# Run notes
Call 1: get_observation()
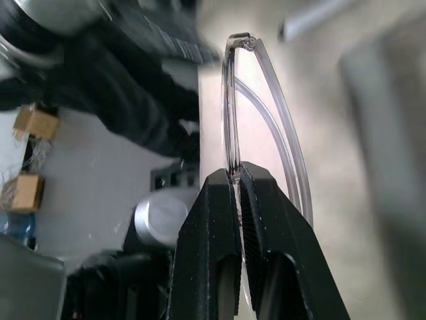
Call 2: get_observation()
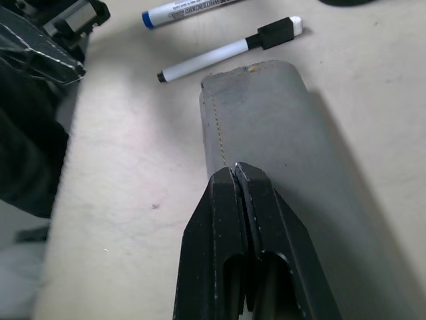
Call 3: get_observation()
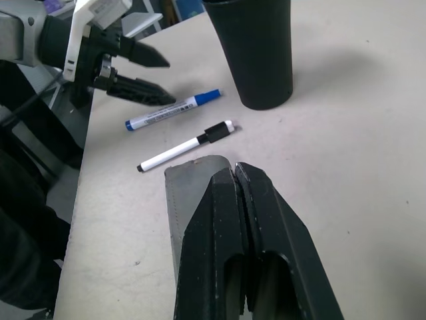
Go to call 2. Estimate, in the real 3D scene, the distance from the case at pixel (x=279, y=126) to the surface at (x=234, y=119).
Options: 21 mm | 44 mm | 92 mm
21 mm

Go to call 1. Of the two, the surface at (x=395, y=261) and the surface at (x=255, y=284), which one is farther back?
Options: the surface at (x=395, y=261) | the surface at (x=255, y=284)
the surface at (x=395, y=261)

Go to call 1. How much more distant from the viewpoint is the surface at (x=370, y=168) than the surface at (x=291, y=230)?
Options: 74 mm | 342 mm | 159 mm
74 mm

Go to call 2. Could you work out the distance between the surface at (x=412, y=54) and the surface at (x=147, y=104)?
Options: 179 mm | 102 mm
179 mm

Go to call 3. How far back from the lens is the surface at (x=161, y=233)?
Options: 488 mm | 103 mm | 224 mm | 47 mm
224 mm

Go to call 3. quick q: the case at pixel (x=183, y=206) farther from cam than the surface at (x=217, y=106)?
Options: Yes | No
No

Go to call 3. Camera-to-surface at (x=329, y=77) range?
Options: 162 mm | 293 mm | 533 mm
293 mm

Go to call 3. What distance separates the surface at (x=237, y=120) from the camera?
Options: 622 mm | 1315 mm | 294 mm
294 mm

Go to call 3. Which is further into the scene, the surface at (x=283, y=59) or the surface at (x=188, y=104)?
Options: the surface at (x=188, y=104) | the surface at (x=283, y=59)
the surface at (x=188, y=104)

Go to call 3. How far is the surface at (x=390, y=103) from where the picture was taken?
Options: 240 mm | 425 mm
240 mm

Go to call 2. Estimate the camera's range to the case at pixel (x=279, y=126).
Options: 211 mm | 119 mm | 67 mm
119 mm

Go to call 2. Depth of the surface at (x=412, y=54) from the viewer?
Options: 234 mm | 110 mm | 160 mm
160 mm

